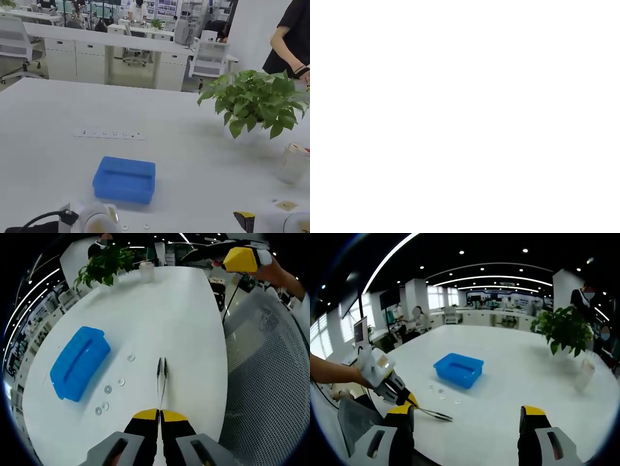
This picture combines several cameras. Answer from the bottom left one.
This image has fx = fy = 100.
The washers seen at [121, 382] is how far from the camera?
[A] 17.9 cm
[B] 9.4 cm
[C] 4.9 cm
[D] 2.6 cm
A

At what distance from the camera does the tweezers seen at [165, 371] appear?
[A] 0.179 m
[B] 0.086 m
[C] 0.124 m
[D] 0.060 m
A

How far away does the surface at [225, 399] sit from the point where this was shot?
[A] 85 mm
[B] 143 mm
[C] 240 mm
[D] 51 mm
B

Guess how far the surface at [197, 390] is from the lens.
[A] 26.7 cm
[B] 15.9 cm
B

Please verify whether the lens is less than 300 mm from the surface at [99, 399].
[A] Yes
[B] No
A

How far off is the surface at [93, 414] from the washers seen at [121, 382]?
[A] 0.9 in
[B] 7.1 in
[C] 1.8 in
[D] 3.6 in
D

